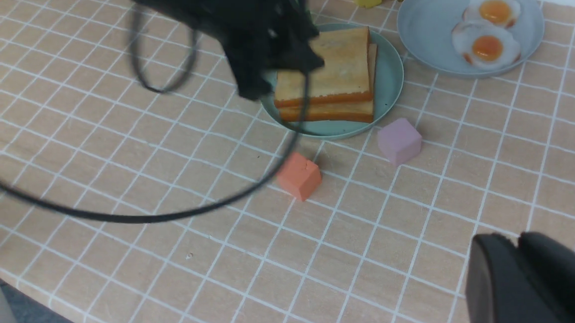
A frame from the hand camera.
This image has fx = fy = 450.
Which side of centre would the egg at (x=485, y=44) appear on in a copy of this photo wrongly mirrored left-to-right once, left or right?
left

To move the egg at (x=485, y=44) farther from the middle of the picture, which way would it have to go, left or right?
right

